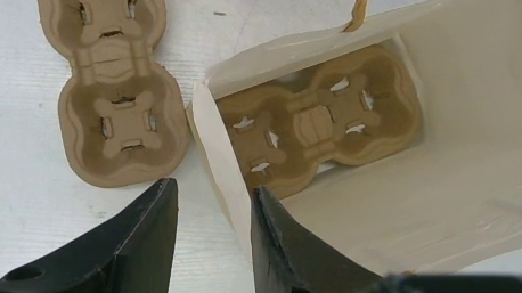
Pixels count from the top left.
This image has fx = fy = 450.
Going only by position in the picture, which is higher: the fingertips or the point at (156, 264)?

the fingertips

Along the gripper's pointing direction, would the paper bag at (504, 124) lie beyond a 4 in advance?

yep

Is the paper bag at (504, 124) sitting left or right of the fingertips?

right

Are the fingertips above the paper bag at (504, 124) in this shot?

nope

